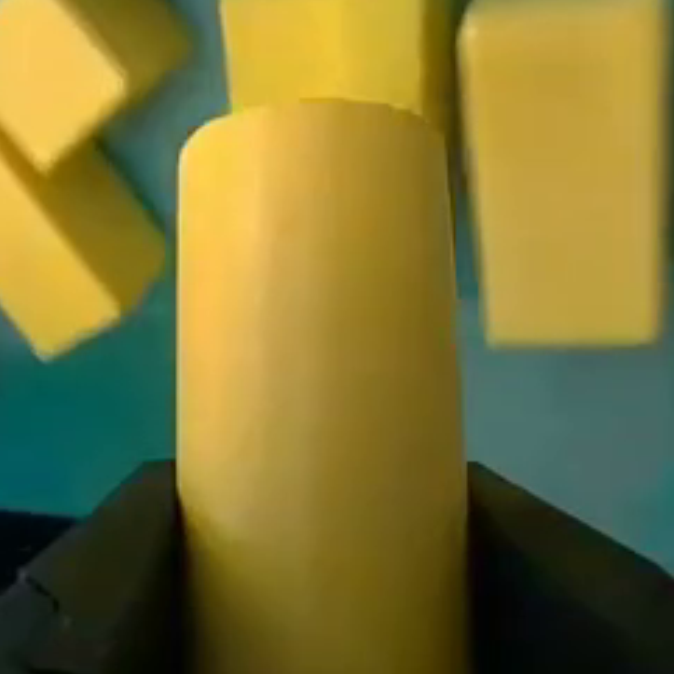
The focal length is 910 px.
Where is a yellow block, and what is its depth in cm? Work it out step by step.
Position in the image: (566, 29)
Opposite edges: (471, 152), (667, 152)
Apparent span = 667 - 471 = 196 px
Physical span ≈ 3.1 cm
Depth = focal length · physical span / apparent span = 910 · 3.1 / 196 = 14.4 cm
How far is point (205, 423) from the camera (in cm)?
8.8
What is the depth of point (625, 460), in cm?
21.6
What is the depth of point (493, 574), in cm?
8.0
